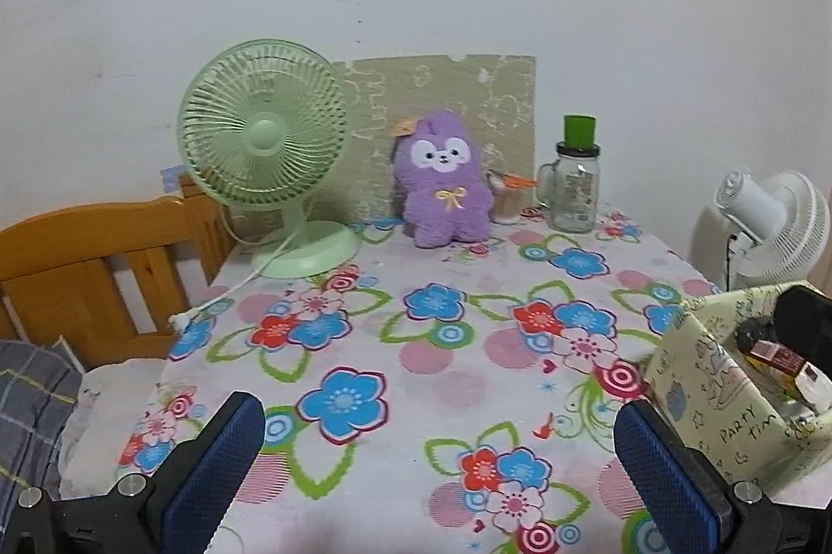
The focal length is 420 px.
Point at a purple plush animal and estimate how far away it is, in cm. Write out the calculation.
Position in the image: (446, 181)
Opposite edges: (402, 189), (485, 171)
Size in pixels = sqrt((485 - 402)^2 + (189 - 171)^2) = 85 px
Real size ≈ 13.3 cm
Depth = focal length * real size / size in pixels = 420 * 13.3 / 85 = 65.7 cm
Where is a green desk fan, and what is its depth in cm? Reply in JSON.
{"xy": [268, 160], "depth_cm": 45.5}
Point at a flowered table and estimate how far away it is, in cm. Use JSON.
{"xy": [405, 345], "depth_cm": 43.3}
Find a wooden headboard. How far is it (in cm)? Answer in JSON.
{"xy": [76, 270], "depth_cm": 63.5}
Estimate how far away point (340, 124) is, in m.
0.485
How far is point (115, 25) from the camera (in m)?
0.483
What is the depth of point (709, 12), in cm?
63.9
